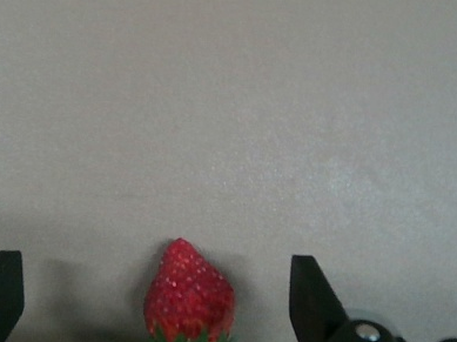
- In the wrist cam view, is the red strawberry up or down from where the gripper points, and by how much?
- 0.004 m down
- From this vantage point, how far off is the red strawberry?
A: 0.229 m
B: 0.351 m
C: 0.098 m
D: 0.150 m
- D
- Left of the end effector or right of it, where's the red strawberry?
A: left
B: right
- B
